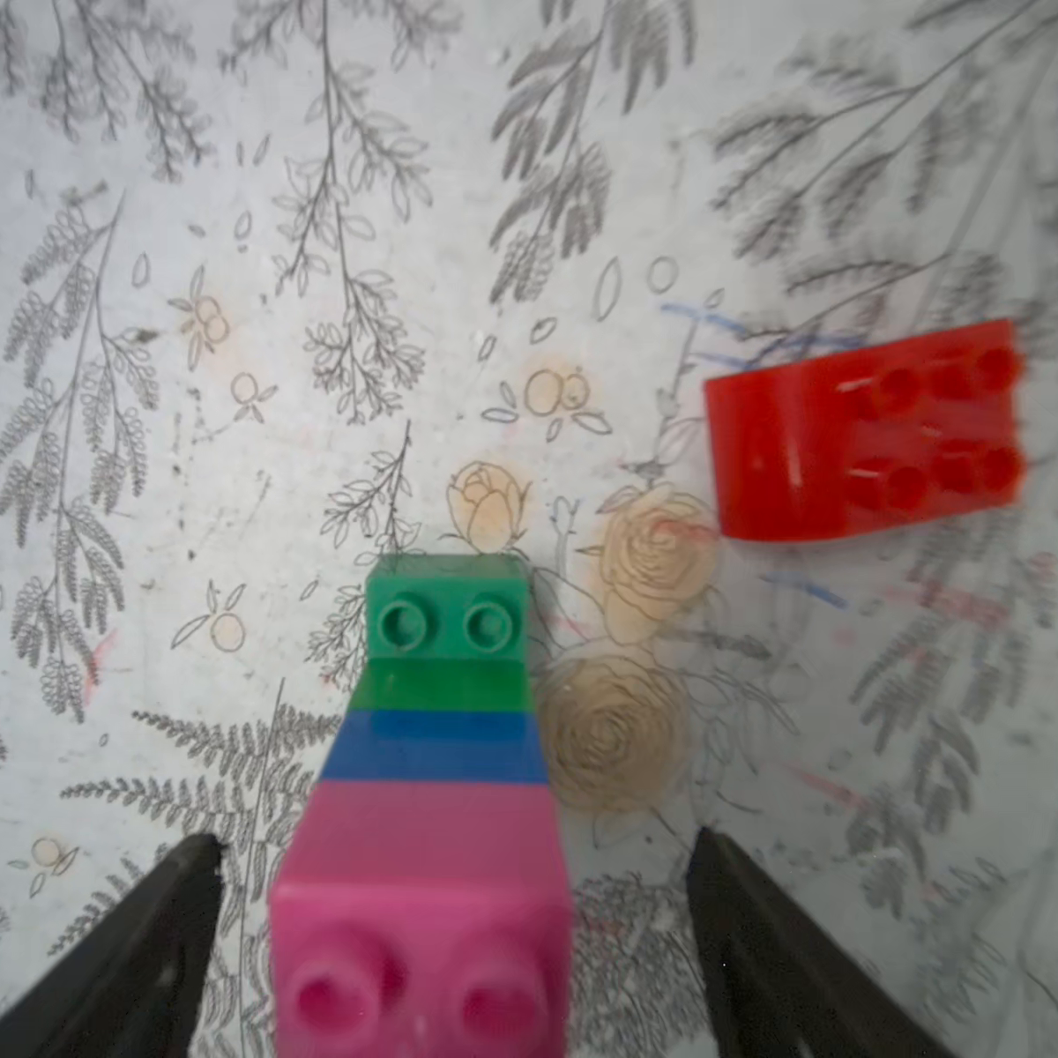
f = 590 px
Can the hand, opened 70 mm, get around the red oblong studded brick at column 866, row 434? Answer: yes
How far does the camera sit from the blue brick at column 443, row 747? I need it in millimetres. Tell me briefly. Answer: It's about 86 mm away.
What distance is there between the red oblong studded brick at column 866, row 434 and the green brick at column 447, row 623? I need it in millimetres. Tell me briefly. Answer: Estimated: 82 mm.
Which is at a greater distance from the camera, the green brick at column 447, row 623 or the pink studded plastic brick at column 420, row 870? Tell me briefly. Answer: Farther: the green brick
